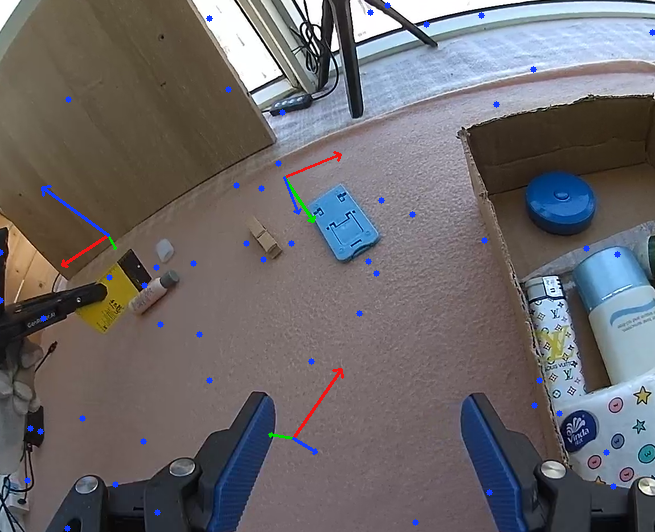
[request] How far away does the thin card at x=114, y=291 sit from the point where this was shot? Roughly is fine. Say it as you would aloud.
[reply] Three hundred thirty-nine millimetres.
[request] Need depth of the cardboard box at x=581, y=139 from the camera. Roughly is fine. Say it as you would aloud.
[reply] One hundred eighty-five millimetres.
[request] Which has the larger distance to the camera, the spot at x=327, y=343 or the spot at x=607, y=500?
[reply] The spot at x=327, y=343.
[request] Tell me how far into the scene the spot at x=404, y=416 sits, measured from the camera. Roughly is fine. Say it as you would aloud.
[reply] One hundred eighty-three millimetres.
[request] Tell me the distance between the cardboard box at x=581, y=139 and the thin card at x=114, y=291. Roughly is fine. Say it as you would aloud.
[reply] Four hundred fifty-two millimetres.
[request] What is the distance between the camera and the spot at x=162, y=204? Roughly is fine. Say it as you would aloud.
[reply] Four hundred eighty-nine millimetres.
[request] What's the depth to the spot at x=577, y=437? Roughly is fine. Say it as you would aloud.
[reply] One hundred three millimetres.
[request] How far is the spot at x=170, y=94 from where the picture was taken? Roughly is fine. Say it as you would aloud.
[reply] Three hundred seventy-five millimetres.
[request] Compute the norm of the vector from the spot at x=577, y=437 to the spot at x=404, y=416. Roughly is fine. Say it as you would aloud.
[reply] One hundred millimetres.
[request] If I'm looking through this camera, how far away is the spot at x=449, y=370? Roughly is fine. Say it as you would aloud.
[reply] One hundred eighty-five millimetres.
